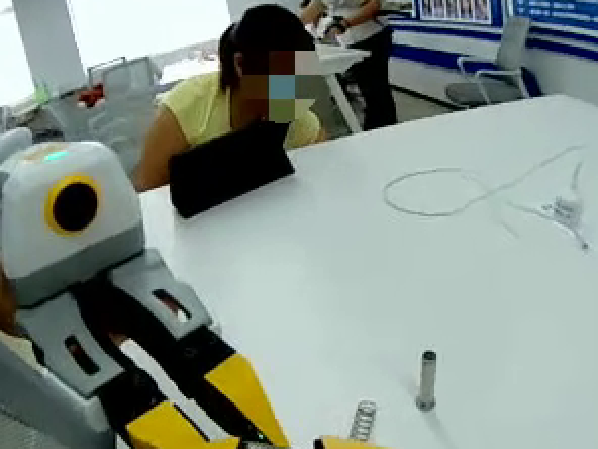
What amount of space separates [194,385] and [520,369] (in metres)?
0.292

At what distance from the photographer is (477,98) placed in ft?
8.175

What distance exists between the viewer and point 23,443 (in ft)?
0.875

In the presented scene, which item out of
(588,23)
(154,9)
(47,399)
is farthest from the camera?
(154,9)

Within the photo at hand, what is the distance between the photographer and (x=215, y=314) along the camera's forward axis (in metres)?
0.470

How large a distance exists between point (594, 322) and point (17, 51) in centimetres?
536.4

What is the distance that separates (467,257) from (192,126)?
0.600 metres

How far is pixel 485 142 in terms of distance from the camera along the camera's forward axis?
790 mm

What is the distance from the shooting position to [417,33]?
367.2 cm

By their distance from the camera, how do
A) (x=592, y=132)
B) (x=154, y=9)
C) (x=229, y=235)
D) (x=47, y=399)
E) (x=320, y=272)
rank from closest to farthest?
(x=47, y=399)
(x=320, y=272)
(x=229, y=235)
(x=592, y=132)
(x=154, y=9)

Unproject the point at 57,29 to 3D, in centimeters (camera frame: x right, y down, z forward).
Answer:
(-268.8, -223.6, 387.6)

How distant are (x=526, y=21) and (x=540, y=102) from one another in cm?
167.1

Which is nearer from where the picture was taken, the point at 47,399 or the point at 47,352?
the point at 47,352

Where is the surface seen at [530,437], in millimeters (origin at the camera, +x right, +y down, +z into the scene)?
(181, 162, 264)

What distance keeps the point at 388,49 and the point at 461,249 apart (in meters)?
2.401

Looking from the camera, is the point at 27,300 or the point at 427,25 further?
the point at 427,25

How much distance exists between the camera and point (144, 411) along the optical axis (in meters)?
0.142

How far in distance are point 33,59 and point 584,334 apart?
527.8 cm

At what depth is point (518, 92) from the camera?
2.440 m

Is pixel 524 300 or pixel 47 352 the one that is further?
pixel 524 300

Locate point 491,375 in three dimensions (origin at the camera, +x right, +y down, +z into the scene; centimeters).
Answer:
(16.9, 12.9, 32.7)

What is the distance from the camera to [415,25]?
3.656 meters

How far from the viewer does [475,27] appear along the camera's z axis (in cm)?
284.0
